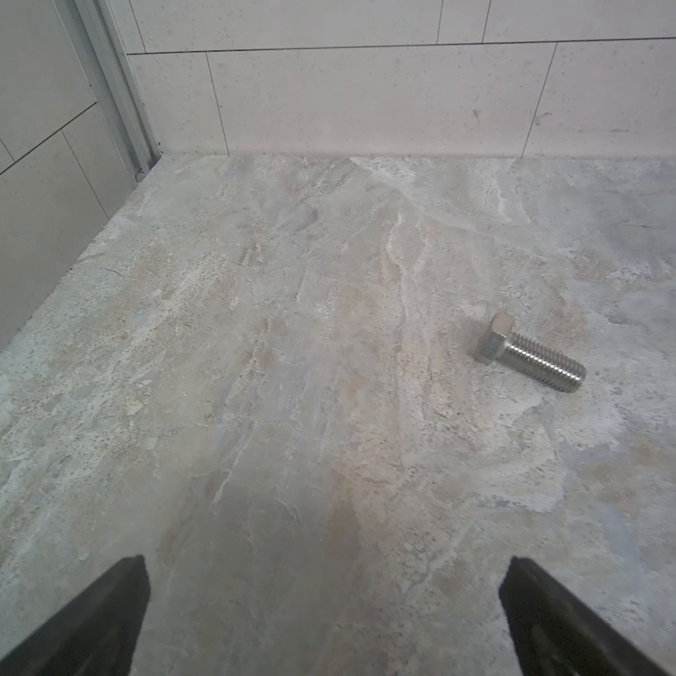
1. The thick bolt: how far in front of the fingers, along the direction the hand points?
approx. 11cm
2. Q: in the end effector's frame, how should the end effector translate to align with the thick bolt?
right: 10cm, then up: 0cm
